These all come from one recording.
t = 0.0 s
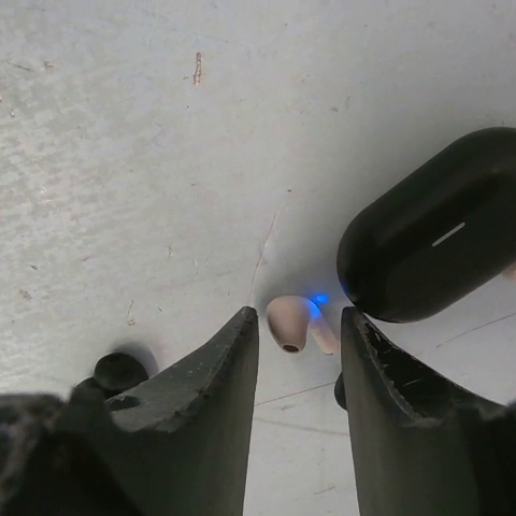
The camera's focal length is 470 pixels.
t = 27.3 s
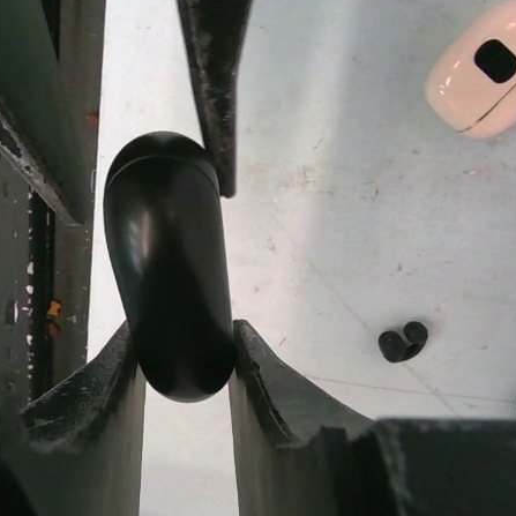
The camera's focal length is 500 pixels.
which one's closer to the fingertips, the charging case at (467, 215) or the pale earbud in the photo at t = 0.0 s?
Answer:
the pale earbud
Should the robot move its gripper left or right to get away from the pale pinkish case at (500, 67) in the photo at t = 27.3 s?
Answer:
left
